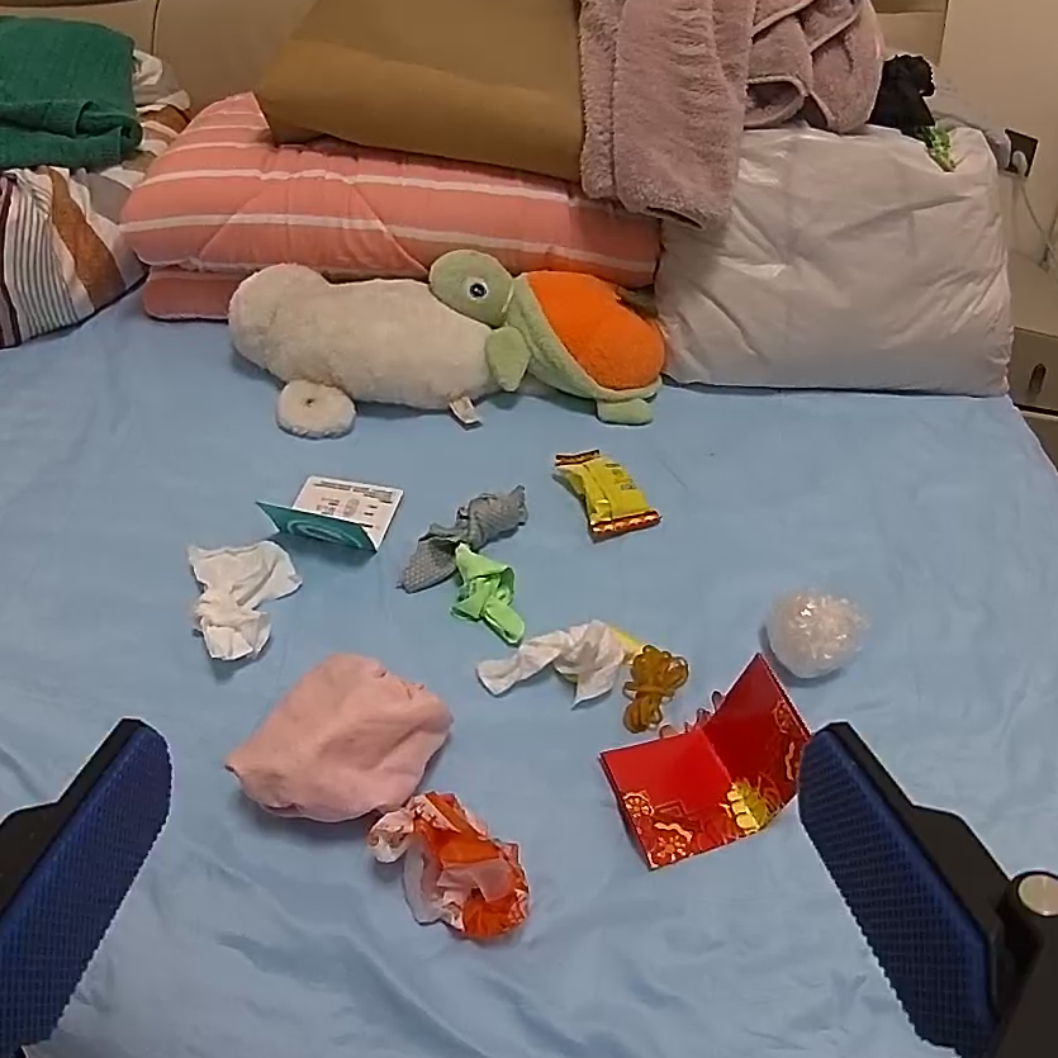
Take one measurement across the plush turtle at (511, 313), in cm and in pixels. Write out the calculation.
Physical size ≈ 25.2 cm
Opposite edges: (430, 281), (659, 372)
Size in the image = √((659 − 430)² + (372 − 281)²) = 246 px
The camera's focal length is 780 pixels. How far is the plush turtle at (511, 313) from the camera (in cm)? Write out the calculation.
Distance = focal length × physical size ÷ size in the image = 780 × 25.2 ÷ 246 = 79.9 cm
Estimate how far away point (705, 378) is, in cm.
81.9
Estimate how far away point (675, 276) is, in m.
0.79
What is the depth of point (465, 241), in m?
0.79
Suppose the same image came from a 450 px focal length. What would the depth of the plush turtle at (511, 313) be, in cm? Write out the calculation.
Distance = focal length × physical size ÷ size in the image = 450 × 25.2 ÷ 246 = 46.1 cm
